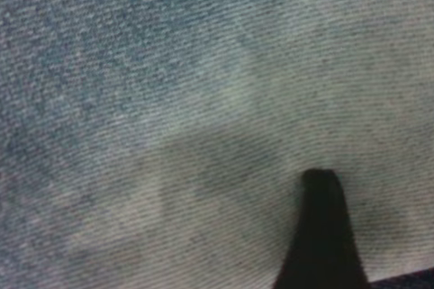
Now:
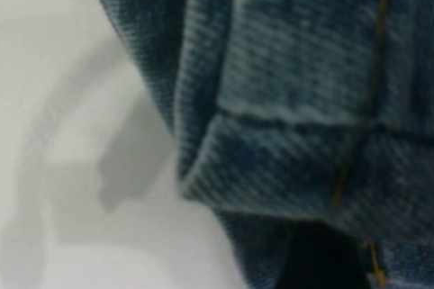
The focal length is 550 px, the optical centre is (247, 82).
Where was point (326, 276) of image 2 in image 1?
on the gripper
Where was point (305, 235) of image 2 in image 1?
on the gripper
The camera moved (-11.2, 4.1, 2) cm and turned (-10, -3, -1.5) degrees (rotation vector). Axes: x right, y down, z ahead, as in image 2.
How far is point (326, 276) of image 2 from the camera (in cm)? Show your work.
In image 1: it moves with the camera, so can't triangulate
Estimated depth ~ 8.5 cm
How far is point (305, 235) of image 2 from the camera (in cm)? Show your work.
In image 1: it moves with the camera, so can't triangulate
Estimated depth ~ 9.8 cm
